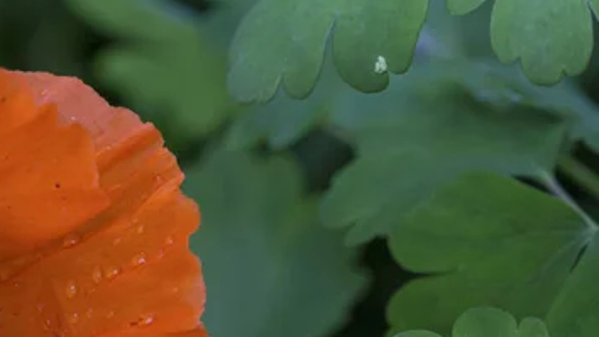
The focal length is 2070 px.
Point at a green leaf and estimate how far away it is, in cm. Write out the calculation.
Pixel: (427, 149)
Endpoints: (332, 182), (550, 117)
Span in pixels = √((550 - 332)² + (182 - 117)²) = 227 px
True span ≈ 4.2 cm
Distance = focal length · true span / span in pixels = 2070 · 4.2 / 227 = 38.3 cm
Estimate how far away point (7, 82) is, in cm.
32.3
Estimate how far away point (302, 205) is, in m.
0.476
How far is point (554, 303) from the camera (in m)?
0.338
